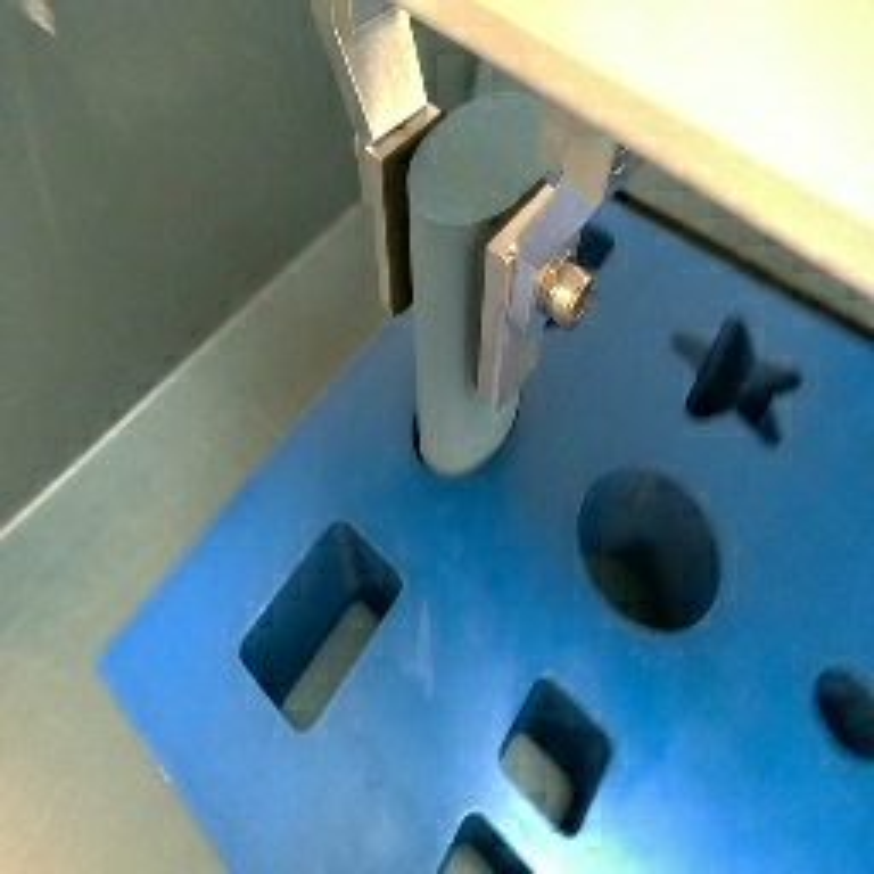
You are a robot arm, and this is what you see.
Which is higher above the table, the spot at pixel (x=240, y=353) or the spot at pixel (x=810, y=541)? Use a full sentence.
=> The one that's higher is the spot at pixel (x=810, y=541).
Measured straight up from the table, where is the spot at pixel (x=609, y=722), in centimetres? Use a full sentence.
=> Measured up from the table, the spot at pixel (x=609, y=722) is at 5 centimetres.
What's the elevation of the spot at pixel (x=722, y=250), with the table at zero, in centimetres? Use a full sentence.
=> Relative to the table, the height of the spot at pixel (x=722, y=250) is 0 centimetres.
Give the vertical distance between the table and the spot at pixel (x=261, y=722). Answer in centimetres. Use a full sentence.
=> Relative to the table, the height of the spot at pixel (x=261, y=722) is 5 centimetres.
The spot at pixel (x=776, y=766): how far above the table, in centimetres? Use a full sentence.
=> Relative to the table, the height of the spot at pixel (x=776, y=766) is 5 centimetres.
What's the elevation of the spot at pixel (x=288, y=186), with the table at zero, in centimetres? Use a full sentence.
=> Relative to the table, the height of the spot at pixel (x=288, y=186) is 3 centimetres.
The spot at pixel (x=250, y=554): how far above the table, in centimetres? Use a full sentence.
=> Relative to the table, the height of the spot at pixel (x=250, y=554) is 5 centimetres.
